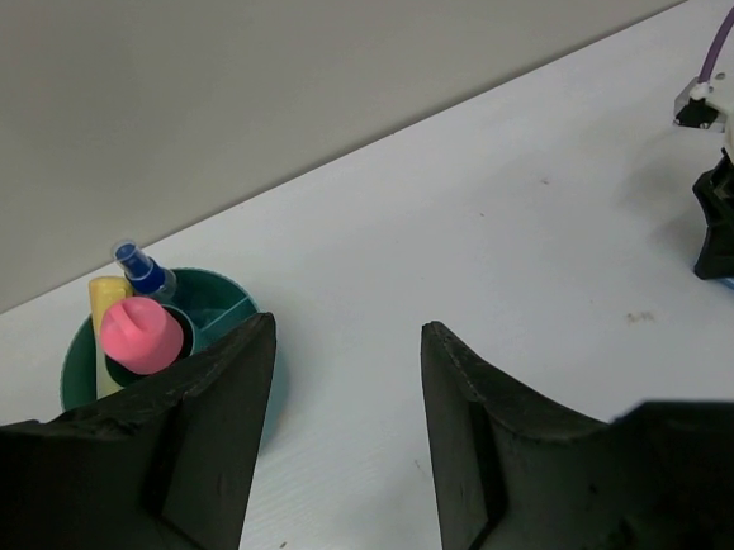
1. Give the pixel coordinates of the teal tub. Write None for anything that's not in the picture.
(77, 369)
